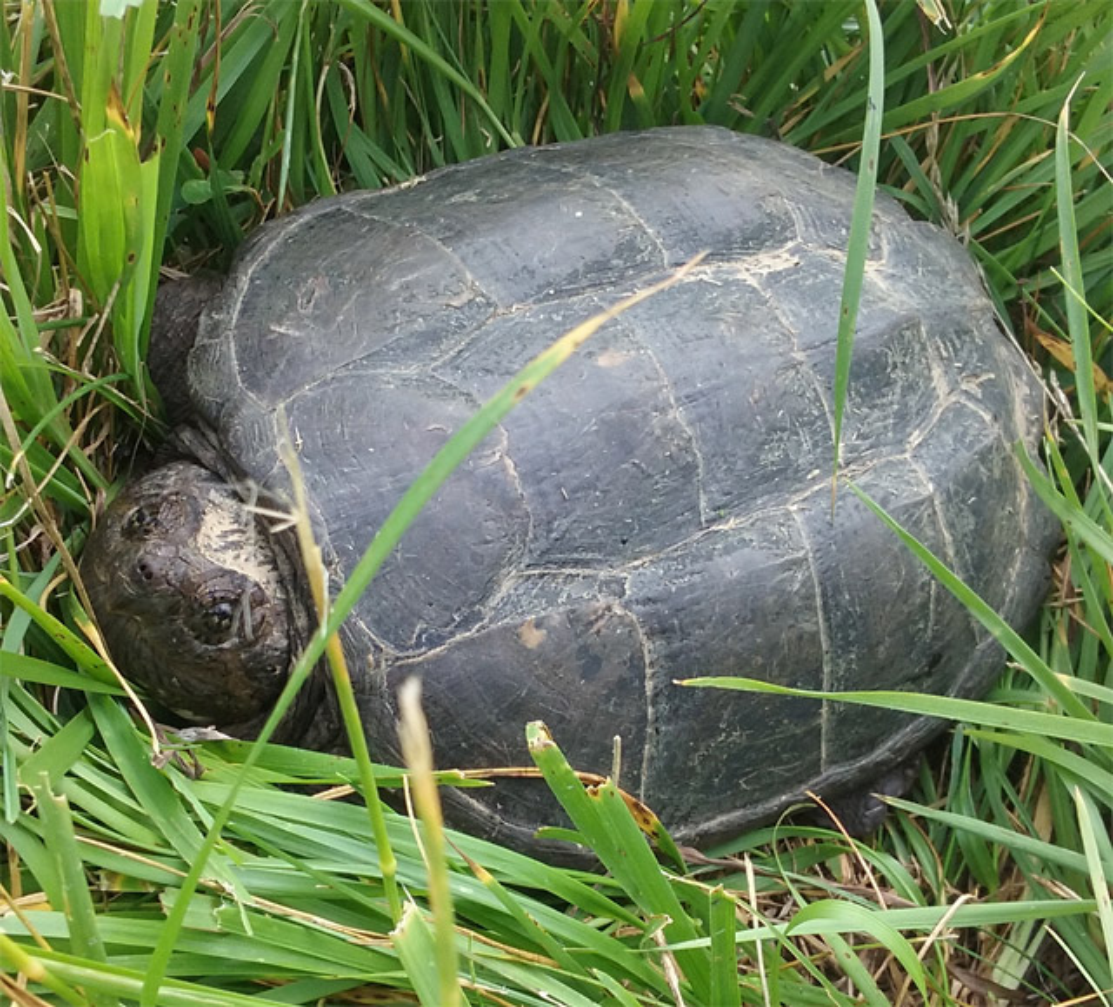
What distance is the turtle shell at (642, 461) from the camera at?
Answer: Approximately 51.9cm.
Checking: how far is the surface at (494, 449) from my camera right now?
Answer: Approximately 51.4cm.
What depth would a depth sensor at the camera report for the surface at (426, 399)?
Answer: Approximately 52.0cm.
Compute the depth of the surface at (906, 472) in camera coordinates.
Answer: Approximately 55.0cm.
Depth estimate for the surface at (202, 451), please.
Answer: Approximately 55.5cm.
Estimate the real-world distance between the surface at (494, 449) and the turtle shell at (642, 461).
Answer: Approximately 4.8cm.
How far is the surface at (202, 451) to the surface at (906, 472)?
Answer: Approximately 24.0cm.
